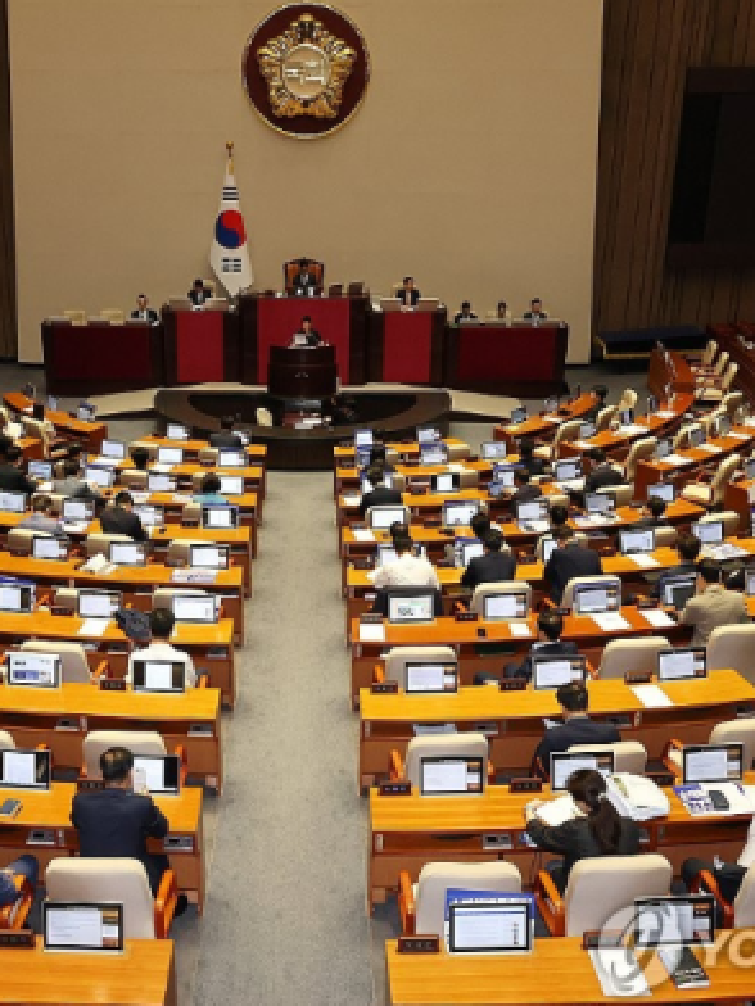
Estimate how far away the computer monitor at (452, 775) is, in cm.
684.4
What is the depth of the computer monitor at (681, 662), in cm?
809.4
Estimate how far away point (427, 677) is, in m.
8.062
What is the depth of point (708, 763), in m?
6.928
